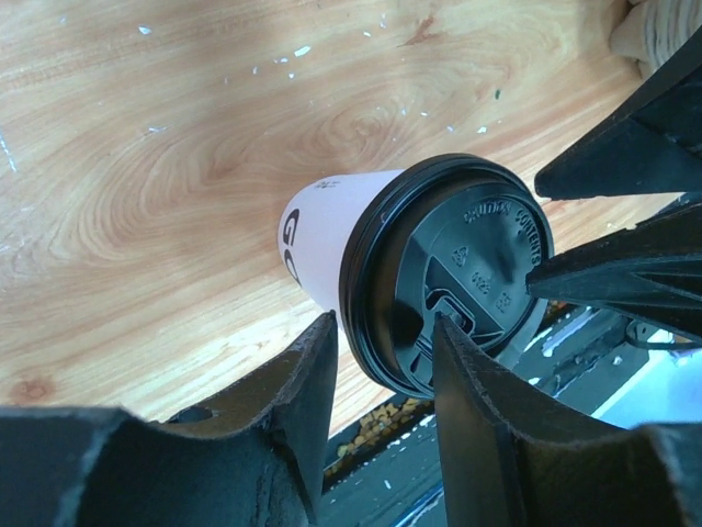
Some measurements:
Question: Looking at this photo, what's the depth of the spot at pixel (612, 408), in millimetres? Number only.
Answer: 442

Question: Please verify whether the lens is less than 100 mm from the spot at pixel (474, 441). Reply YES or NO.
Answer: YES.

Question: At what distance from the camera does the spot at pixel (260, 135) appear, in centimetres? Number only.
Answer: 23.7

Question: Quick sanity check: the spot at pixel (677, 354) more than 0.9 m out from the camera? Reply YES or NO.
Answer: NO.

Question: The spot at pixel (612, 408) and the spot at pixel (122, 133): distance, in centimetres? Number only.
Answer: 46.7

